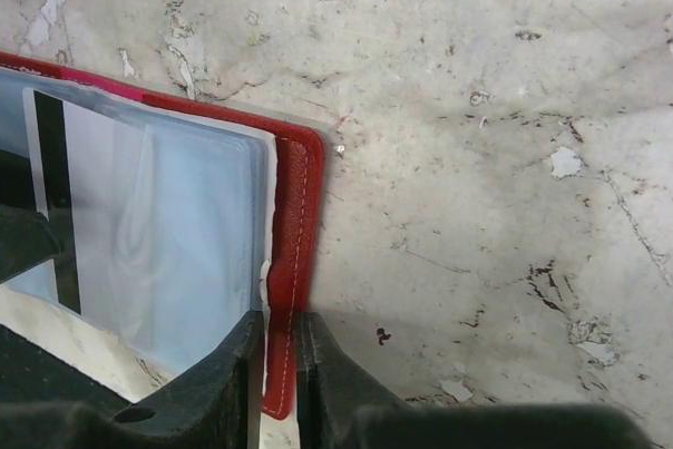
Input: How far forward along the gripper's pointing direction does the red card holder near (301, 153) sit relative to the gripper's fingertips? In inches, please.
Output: 0.9 in
